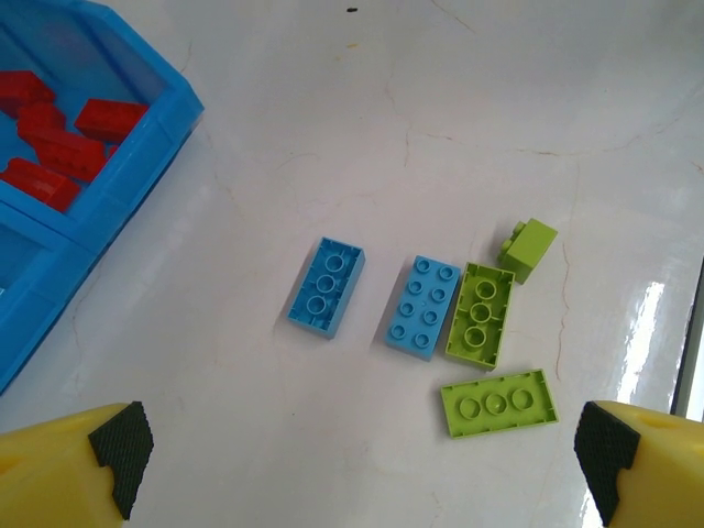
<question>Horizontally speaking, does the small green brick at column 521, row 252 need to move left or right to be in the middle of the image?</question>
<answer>left</answer>
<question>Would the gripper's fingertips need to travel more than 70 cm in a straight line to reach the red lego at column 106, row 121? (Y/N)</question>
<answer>N</answer>
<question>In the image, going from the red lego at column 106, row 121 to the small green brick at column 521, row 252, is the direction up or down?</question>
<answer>down</answer>
